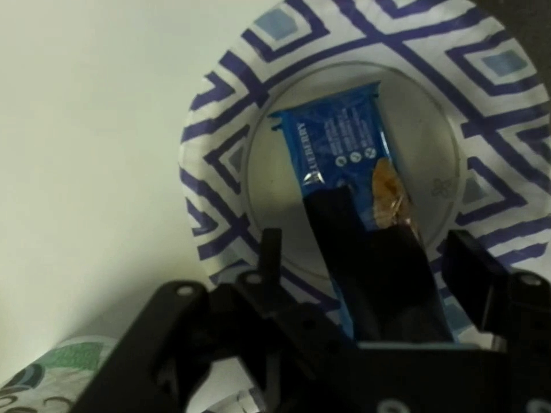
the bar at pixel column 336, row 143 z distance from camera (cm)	16.9
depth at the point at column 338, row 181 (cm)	16.8
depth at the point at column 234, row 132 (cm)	16.6
